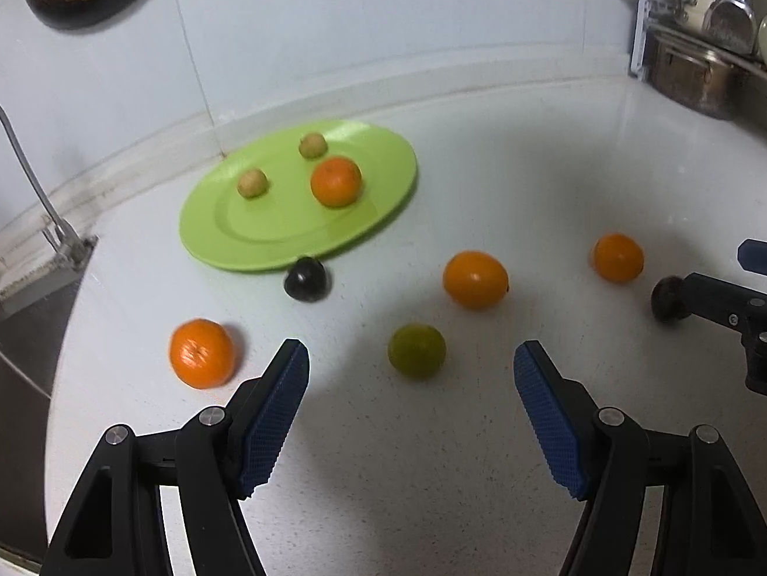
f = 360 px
Q: A tight bounding box around the lime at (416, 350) must grow to also include the large round orange at (202, 352). Which side edge has to be pushed outward, the right or left one?
A: left
Q: Someone sharing the camera's viewpoint is told to glance toward the large round orange at (202, 352). With 12 o'clock straight ahead, should they glance nearer 3 o'clock or 9 o'clock?
A: 9 o'clock
